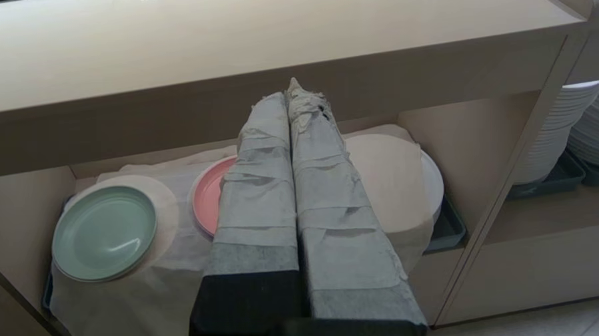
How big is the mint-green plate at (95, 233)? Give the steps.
Physical size ≈ 18.9 cm
Opposite edges: (54, 233), (154, 233)
Size in pixels = 154 - 54 = 100 px
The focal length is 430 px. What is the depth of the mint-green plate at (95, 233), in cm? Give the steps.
Depth = focal length * physical size / size in pixels = 430 * 18.9 / 100 = 81.3 cm
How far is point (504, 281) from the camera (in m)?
0.936
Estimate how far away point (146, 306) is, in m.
0.757
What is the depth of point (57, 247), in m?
0.764
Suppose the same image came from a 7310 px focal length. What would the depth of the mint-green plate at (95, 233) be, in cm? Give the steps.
Depth = focal length * physical size / size in pixels = 7310 * 18.9 / 100 = 1381.6 cm
